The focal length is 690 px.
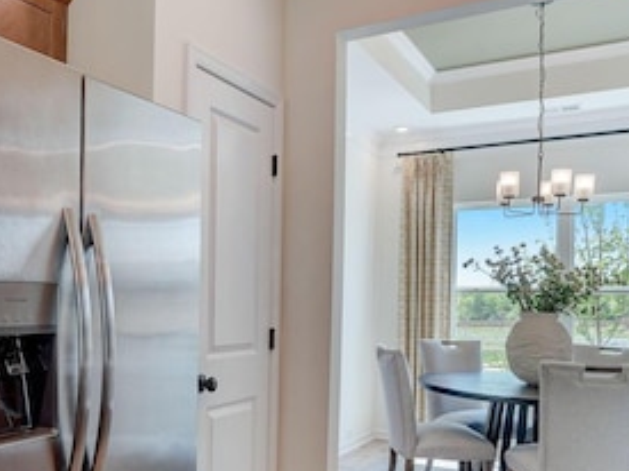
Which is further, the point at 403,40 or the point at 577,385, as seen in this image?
the point at 403,40

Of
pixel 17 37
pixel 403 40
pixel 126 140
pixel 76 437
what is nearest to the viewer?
pixel 76 437

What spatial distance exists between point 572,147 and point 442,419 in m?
2.74

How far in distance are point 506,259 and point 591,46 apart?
5.02 ft

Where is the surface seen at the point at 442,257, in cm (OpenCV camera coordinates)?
(106, 22, 642)

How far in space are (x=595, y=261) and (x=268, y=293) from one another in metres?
3.92

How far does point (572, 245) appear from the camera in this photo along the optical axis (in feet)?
20.3

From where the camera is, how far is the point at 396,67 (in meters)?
5.03

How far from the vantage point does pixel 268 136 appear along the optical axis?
3.11m

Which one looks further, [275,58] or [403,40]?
[403,40]

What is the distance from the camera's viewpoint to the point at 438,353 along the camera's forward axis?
515cm

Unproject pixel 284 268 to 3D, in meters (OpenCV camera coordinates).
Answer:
(-0.15, 0.15, 3.14)

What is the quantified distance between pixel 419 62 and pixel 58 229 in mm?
4155

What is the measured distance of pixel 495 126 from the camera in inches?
249

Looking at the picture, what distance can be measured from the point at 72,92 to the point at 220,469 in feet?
5.23

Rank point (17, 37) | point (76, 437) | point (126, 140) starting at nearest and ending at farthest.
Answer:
point (76, 437), point (126, 140), point (17, 37)

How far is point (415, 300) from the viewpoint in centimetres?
641

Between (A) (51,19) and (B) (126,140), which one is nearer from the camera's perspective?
(B) (126,140)

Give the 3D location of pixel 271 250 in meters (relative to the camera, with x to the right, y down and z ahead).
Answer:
(-0.20, 0.07, 3.07)

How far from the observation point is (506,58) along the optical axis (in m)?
5.45

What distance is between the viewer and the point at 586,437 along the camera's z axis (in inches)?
138

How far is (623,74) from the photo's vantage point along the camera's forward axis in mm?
5351

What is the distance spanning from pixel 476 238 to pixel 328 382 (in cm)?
373
